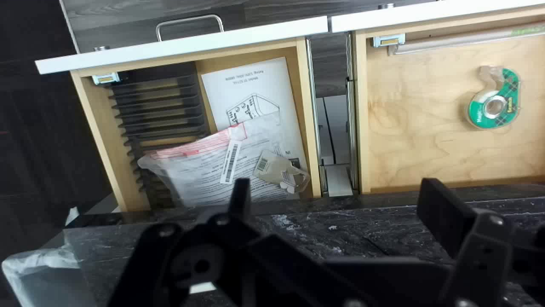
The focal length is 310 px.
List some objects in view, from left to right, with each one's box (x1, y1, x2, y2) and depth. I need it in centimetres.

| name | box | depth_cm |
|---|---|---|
| wooden drawer | [37, 17, 327, 211] | 40.4 |
| clear plastic bag | [138, 112, 288, 207] | 49.5 |
| white instruction booklet | [202, 57, 308, 171] | 48.4 |
| wooden drawer | [332, 1, 545, 193] | 52.1 |
| green tape dispenser | [467, 66, 520, 129] | 48.7 |

